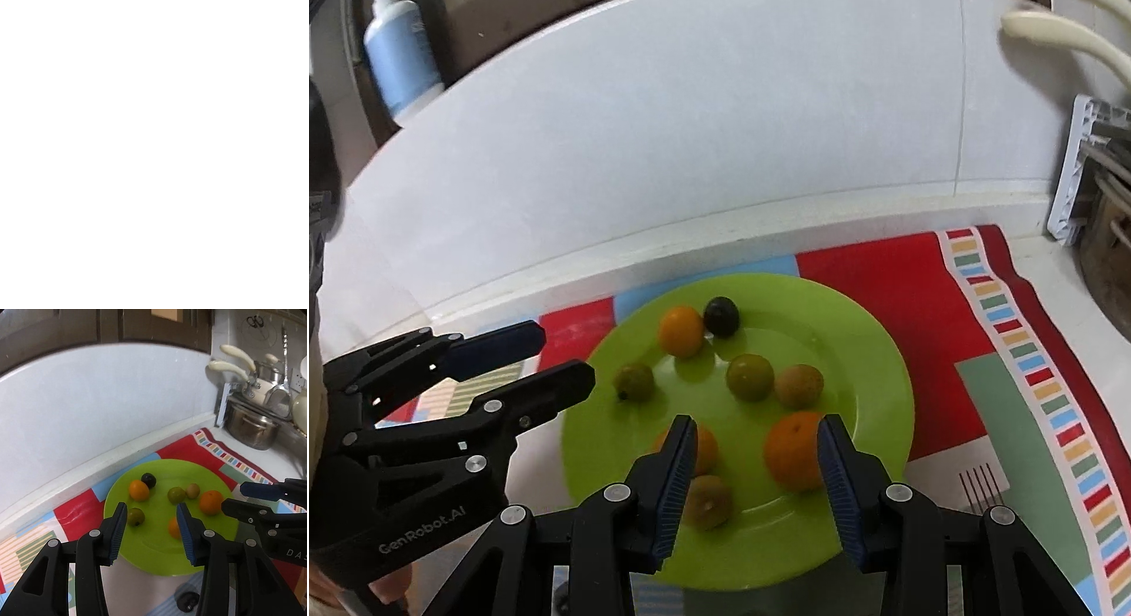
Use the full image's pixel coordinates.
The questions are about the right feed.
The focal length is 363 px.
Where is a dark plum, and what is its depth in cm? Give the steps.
Pixel: (722, 317)
Opposite edges: (721, 296), (721, 339)
Apparent size = 339 - 296 = 43 px
Real size ≈ 3.0 cm
Distance = focal length · real size / apparent size = 363 · 3.0 / 43 = 25.3 cm
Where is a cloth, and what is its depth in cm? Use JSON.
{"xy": [898, 287], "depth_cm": 26.5}
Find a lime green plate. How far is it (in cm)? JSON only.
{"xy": [870, 346], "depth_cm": 21.9}
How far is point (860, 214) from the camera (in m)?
0.278
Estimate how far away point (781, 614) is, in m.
0.137
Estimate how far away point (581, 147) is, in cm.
22.0
